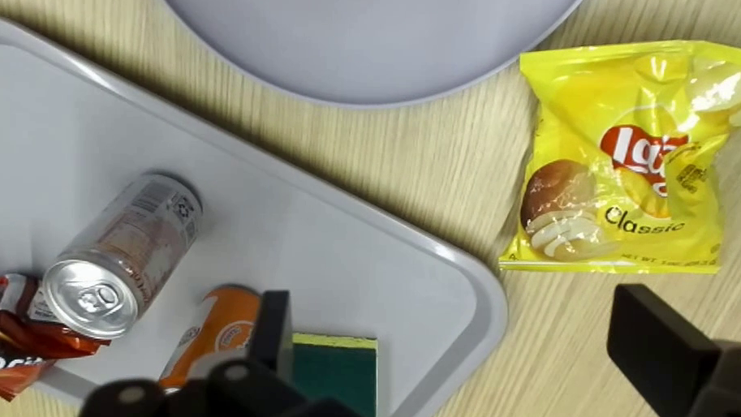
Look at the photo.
Question: If you covered the left half of this photo with your hand, would most of the grey tray at (40, 131) still be visible?
Answer: no

Question: If the image were rotated 90 degrees counterclockwise, would the orange soda can at (221, 328) be below or above the silver can at (105, 277)?
Answer: above

Question: For a person standing opposite the camera and facing it, which side of the silver can at (105, 277) is the orange soda can at (221, 328) on from their point of view, left or right?
Answer: left

